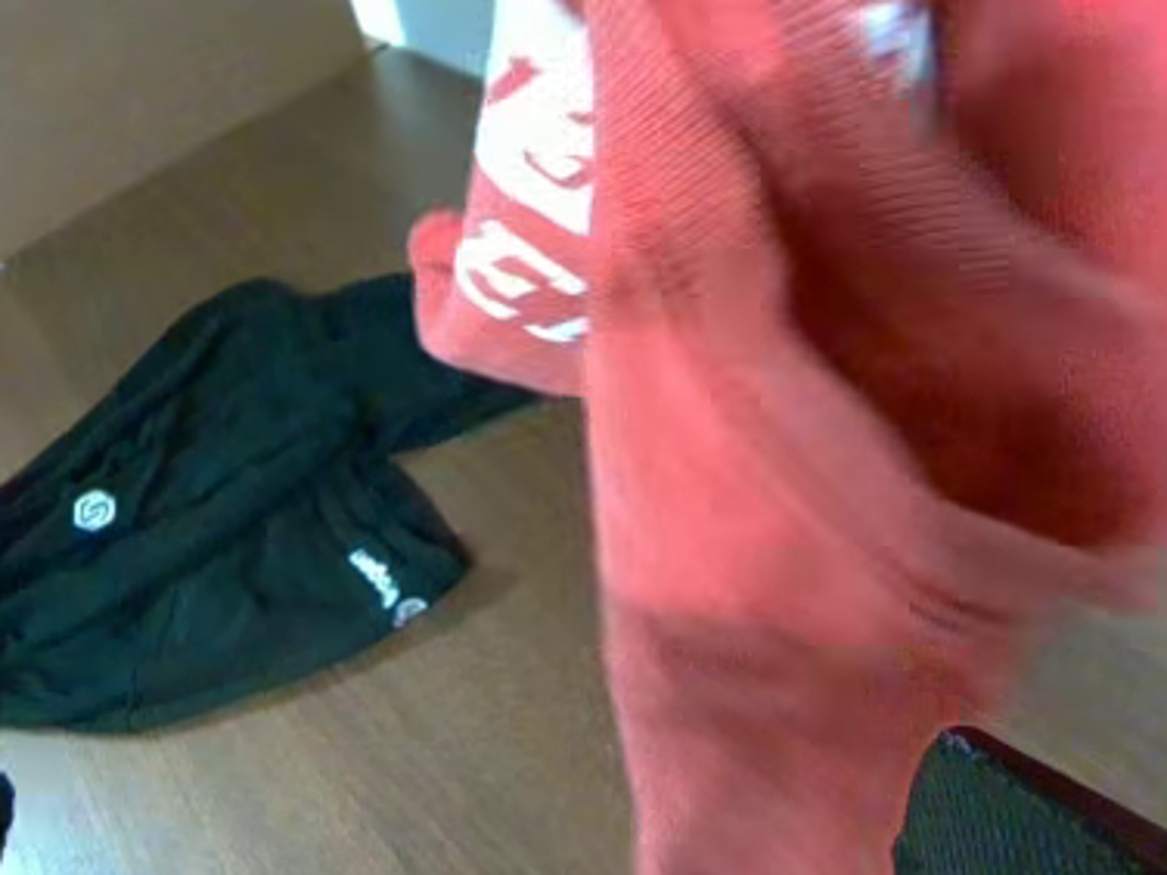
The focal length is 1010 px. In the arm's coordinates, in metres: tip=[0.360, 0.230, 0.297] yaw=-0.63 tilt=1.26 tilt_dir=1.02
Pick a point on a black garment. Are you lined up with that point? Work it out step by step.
Black garment: at (271, 550)
Where the gripper would land if lowered straight down: below the picture
Error right in the picture ≈ -0.169 m
Error up in the picture ≈ 0.288 m
Picture right, in the arm's axes = (cos(yaw), sin(yaw)) = (cos(-0.63), sin(-0.63)) = (0.808, -0.589)
Picture up, in the arm's axes = (-sin(yaw), cos(yaw)) = (0.589, 0.808)
Move = error right * picture right + error up * picture up = -0.169 * (0.808, -0.589) + 0.288 * (0.589, 0.808) = (0.033, 0.332) m
Target = tip + move = (0.360, 0.230) + (0.033, 0.332) = (0.393, 0.562) m
Distance to move = sqrt(0.033^2 + 0.332^2) = 0.334 m
Lined up (within 0.02 m)? 0.334 >= 0.02, so no
